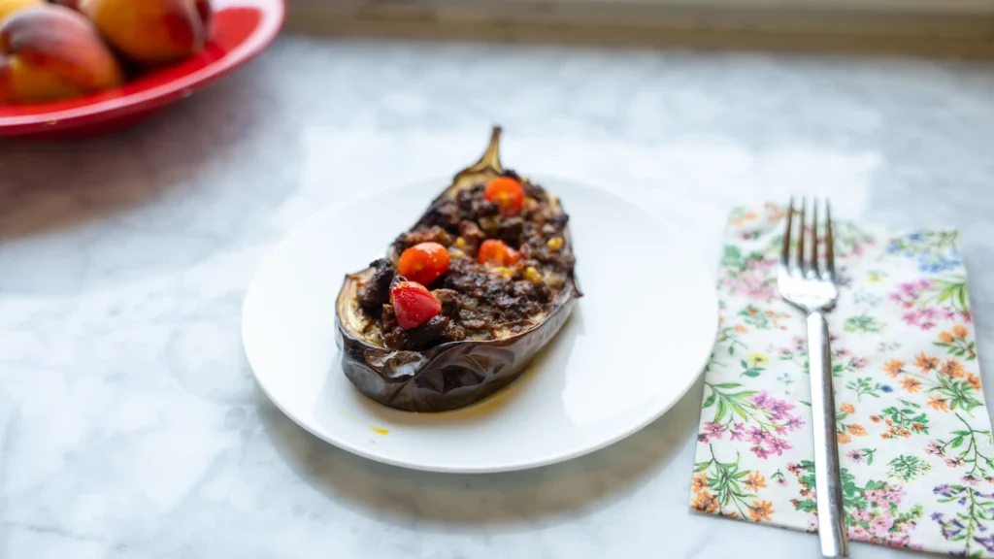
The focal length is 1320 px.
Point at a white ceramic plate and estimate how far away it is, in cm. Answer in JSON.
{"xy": [555, 392], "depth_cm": 59.5}
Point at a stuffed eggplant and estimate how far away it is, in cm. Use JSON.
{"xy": [461, 292], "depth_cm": 61.0}
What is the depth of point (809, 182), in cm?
77.1
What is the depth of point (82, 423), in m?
0.608
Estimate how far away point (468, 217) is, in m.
0.663
